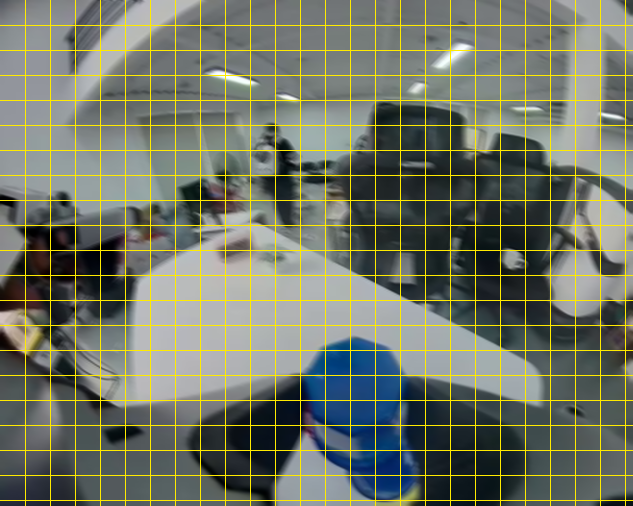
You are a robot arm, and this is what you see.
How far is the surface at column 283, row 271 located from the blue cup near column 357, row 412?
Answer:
about 53.1 centimeters
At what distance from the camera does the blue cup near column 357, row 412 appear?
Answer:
about 7.0 centimeters
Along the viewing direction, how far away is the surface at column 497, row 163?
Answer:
about 87.6 centimeters
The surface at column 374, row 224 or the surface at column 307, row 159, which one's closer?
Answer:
the surface at column 374, row 224
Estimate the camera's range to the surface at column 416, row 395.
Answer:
about 6.9 centimeters
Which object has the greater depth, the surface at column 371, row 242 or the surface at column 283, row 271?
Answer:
the surface at column 371, row 242
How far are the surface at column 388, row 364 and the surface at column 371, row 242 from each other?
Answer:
about 80.4 centimeters
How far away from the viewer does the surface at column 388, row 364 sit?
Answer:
about 8.4 centimeters
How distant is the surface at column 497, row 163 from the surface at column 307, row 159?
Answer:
about 573.0 centimeters
